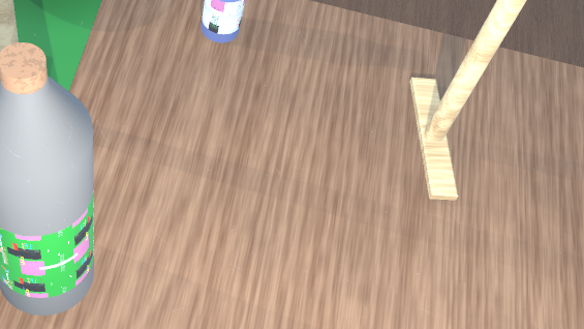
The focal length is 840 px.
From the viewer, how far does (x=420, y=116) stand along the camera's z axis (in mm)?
957

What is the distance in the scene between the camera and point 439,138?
0.935 m

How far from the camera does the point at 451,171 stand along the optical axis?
0.923 meters

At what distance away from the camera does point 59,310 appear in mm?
762

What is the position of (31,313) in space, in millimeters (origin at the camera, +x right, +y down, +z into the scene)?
(-237, 136, 760)

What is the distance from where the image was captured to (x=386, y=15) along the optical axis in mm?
2027

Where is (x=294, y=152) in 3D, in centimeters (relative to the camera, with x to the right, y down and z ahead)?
(0.2, -1.3, 91.2)

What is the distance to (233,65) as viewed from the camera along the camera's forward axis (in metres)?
0.962

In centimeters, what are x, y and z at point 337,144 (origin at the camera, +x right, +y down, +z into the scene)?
(5.0, -2.2, 92.9)

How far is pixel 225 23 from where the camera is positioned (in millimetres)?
949

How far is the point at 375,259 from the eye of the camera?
2.823ft

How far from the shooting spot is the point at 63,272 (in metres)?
0.702

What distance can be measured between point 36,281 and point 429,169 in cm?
43.4

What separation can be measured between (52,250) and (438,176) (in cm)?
43.5
